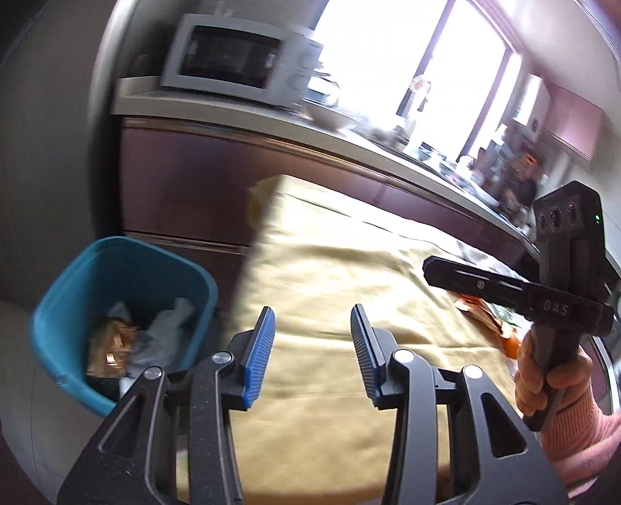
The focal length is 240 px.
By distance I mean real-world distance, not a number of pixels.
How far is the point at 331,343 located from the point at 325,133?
0.49 metres

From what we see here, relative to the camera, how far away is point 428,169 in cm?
120.8

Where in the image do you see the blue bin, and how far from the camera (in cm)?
(117,307), 26.2 cm

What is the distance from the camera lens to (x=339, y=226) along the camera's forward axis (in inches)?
13.64

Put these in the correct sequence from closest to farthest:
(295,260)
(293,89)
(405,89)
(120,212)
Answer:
(295,260) < (120,212) < (293,89) < (405,89)

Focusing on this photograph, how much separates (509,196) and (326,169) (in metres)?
1.92

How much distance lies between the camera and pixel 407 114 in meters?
1.03

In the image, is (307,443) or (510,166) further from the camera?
(510,166)

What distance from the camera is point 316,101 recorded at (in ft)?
2.86

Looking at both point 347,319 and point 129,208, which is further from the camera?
point 129,208

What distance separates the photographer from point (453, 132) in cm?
137.1

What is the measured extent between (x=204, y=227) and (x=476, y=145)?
1913 millimetres

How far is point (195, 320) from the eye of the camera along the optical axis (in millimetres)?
275

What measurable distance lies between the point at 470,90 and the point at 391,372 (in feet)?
6.42

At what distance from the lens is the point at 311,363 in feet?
0.53

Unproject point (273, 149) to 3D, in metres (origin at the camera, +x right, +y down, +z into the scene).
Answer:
(-0.091, -0.236, 0.515)

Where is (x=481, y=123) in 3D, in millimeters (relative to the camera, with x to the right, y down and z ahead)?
(1311, -999, 1317)

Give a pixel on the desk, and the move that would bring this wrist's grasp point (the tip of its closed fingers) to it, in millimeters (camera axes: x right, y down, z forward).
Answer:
(330, 272), offset (19, -12, 126)

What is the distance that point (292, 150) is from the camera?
1.731 ft
